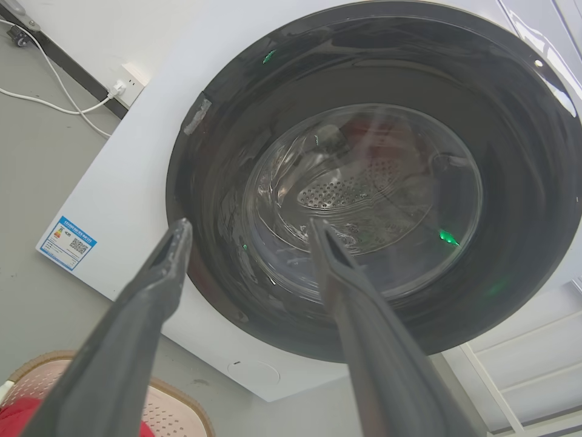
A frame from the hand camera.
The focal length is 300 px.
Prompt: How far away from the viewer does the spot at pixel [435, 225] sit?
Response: Estimated at 437 millimeters.

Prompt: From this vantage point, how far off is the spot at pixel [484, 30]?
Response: Roughly 271 millimeters from the viewpoint.

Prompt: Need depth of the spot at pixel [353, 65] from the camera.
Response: It's about 296 millimeters away.

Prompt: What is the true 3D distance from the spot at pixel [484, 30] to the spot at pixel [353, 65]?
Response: It's about 115 millimeters.

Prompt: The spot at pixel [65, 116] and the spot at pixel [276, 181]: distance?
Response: About 770 millimeters, straight-line.

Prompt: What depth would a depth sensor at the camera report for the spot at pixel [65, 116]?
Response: The spot at pixel [65, 116] sits about 780 millimeters away.

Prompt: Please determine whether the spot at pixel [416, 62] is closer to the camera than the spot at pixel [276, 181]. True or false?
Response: true

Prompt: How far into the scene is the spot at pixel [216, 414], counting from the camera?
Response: I'd estimate 618 millimeters.

